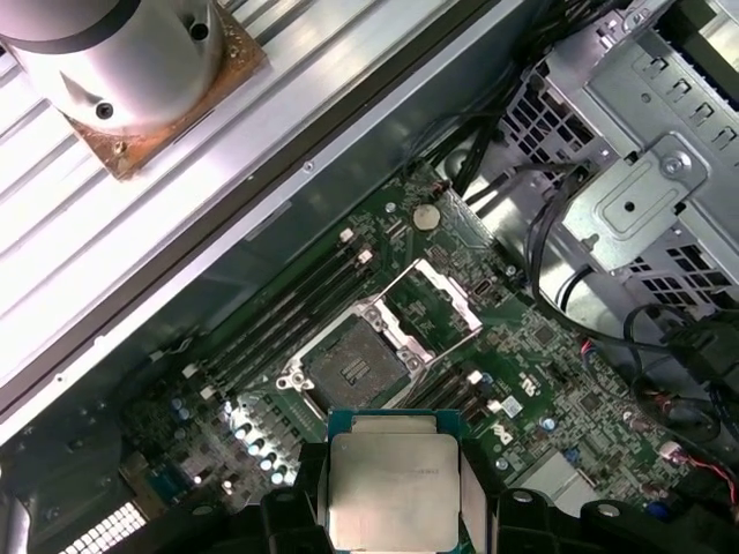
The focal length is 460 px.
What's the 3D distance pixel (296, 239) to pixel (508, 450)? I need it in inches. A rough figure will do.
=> 8 inches
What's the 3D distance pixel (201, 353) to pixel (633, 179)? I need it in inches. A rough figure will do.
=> 12 inches
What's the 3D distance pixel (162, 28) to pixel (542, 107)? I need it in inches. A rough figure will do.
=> 10 inches
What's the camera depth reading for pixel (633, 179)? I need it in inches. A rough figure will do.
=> 10 inches
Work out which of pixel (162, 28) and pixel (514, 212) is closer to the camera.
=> Pixel (162, 28)
